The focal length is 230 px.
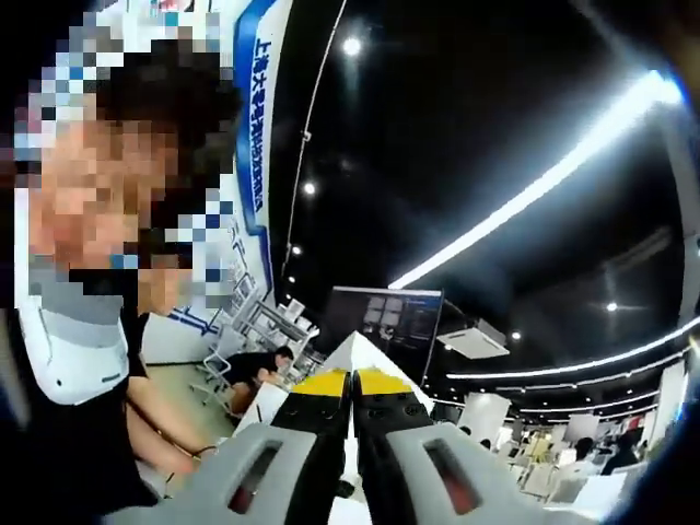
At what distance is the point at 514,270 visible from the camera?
6.799ft

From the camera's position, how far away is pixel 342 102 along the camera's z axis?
167.7 cm

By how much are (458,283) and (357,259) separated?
1.481 m

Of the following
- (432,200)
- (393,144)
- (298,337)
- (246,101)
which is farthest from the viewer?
(298,337)

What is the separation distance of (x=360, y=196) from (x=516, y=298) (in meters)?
2.267

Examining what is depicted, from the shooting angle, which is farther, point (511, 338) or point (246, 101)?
point (511, 338)

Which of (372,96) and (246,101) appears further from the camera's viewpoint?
(372,96)

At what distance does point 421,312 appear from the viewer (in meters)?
0.795

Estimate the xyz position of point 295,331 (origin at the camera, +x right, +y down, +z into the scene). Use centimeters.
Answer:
(-123.4, 147.3, 489.0)

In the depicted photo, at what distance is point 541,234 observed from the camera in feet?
5.272

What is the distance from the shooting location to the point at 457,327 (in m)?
2.995

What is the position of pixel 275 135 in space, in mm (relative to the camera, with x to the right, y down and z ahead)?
(-757, -1302, 1937)

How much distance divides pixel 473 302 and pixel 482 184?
1.708 m

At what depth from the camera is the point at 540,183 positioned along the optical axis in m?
1.011

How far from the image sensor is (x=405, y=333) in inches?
31.57

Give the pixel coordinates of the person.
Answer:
[66,427]

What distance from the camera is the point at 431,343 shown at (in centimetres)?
71.8

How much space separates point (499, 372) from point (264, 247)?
16.858 feet
